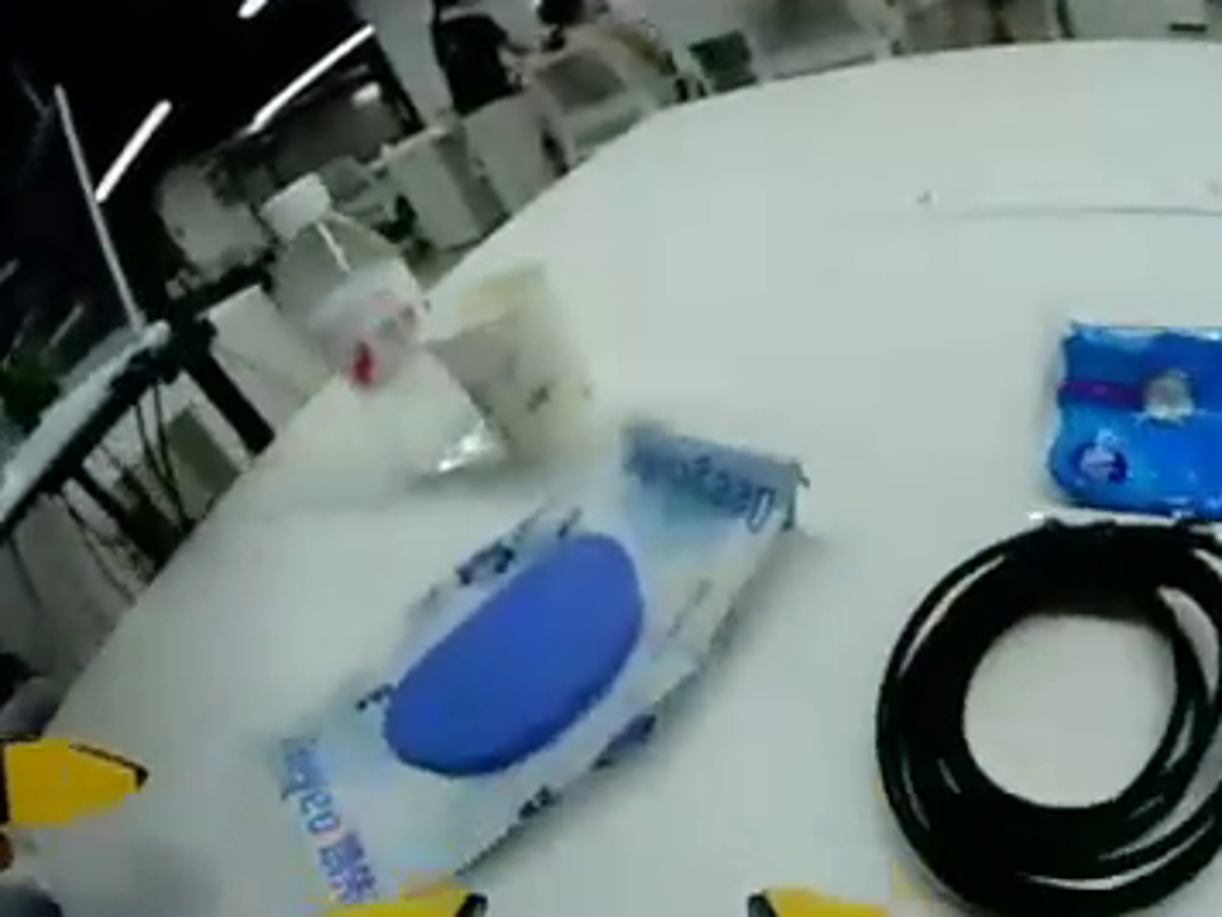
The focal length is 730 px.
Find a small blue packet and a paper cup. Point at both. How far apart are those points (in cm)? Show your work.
Small blue packet: at (1192, 424), depth ≈ 18.6 cm
Paper cup: at (506, 345), depth ≈ 31.2 cm
Gap in the image plane ≈ 25.0 cm
Depth gap = 31.2 − 18.6 = 12.6 cm
Distance = √(gap in the image plane² + depth gap²) = √(25.0² + 12.6²) = 28.0 cm
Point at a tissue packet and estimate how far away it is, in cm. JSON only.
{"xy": [695, 510], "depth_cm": 25.7}
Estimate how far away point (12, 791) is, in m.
0.171
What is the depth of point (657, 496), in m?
0.275
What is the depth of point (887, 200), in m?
0.423
